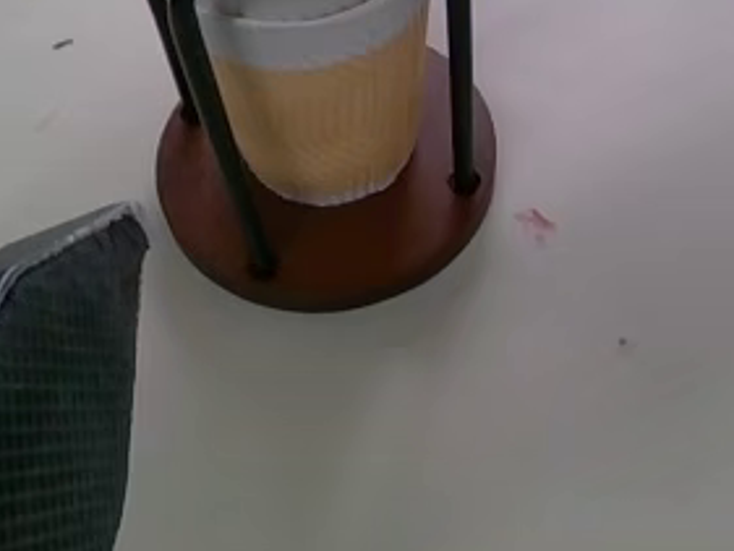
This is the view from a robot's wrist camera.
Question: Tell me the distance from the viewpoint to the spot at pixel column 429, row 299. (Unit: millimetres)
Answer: 284 millimetres

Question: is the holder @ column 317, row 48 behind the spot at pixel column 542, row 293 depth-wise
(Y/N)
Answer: N

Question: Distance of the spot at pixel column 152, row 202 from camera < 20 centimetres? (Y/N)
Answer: N

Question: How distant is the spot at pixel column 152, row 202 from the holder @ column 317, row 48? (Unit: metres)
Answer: 0.097 metres

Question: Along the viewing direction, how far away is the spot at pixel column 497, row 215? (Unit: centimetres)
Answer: 29.9 centimetres

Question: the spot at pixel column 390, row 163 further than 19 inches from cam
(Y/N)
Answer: N

